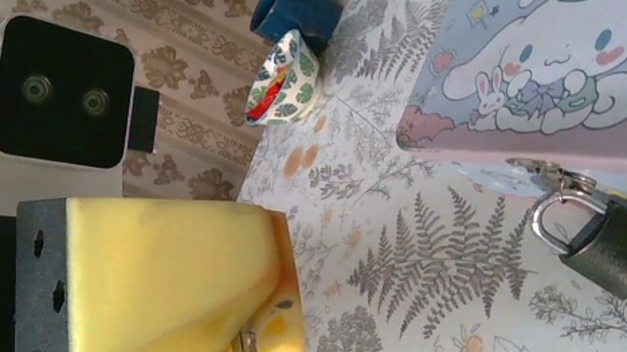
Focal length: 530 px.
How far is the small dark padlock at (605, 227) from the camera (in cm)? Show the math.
True span ≈ 3.2 cm
Endpoints: (578, 271), (621, 203)
Span in pixels = √((621 − 578)² + (271 − 203)²) = 80 px
Distance from the camera = focal length × true span ÷ span in pixels = 530 × 3.2 ÷ 80 = 21.2 cm
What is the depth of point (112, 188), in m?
0.171
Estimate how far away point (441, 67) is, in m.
0.270
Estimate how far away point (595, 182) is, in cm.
19.6
